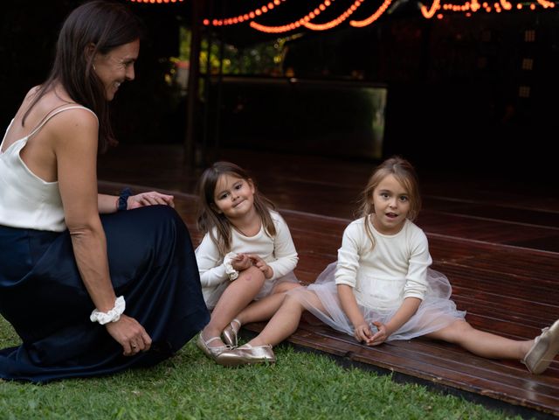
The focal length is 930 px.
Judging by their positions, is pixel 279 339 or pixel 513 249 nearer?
pixel 279 339

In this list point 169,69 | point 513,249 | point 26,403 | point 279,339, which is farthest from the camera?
point 169,69

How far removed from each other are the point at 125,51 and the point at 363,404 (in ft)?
4.41

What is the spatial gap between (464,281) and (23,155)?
92.8 inches

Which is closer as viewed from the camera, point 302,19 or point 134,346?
point 134,346

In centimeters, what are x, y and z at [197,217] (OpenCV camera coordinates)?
(-33, 3, 371)

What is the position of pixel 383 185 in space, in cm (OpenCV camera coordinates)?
(39, -9, 347)

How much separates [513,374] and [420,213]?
3.95 meters

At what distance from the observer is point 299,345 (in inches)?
134

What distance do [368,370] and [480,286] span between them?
1.40m

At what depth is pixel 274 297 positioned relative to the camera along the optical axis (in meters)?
3.65

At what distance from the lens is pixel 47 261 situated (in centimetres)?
295

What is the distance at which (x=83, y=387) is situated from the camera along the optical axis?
2996 mm

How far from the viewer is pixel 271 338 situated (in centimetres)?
336

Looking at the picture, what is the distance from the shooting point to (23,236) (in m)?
2.99

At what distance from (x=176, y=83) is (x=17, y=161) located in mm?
11668

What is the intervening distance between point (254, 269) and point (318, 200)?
386 centimetres

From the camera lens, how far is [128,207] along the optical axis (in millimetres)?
3219

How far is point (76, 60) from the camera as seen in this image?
9.62ft

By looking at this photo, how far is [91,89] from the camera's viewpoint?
2957 millimetres

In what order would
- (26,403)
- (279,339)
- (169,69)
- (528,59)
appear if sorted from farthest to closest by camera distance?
(169,69), (528,59), (279,339), (26,403)

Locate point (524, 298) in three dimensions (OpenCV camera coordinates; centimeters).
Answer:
(110, 40, 414)

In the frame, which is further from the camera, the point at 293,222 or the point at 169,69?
the point at 169,69
